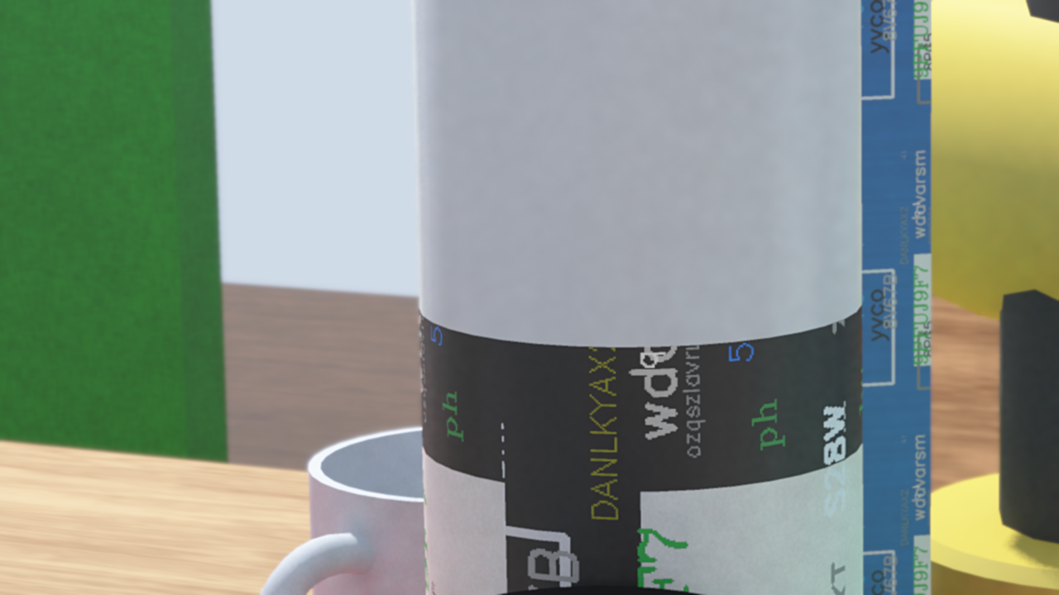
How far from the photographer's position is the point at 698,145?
0.664 meters

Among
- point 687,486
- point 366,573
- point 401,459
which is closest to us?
point 687,486

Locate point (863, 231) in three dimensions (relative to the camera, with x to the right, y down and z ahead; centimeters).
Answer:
(8.3, -1.6, 89.5)

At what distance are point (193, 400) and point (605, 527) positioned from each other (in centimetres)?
255.2

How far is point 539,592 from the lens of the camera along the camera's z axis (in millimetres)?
670

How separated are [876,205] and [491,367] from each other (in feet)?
0.771

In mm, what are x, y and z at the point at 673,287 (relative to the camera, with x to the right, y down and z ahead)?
(27, -2, 668)

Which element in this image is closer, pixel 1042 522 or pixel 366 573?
pixel 366 573

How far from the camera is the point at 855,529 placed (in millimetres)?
706

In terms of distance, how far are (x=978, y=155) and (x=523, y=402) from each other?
33.0 centimetres

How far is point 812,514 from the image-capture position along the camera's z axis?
69.0cm

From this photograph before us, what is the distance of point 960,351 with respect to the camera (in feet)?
9.389

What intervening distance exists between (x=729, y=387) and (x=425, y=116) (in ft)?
0.261

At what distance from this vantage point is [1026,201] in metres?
0.964

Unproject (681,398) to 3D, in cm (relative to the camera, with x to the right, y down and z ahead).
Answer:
(2.9, 1.9, 67.2)

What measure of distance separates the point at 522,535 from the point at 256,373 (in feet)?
15.843

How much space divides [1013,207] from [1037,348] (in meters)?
0.042

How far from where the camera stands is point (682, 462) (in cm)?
67.4

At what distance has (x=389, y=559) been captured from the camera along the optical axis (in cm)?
87.4

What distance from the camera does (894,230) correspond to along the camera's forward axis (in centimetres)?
89.6

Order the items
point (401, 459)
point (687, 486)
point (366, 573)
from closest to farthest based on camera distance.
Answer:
1. point (687, 486)
2. point (366, 573)
3. point (401, 459)

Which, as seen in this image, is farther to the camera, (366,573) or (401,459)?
(401,459)
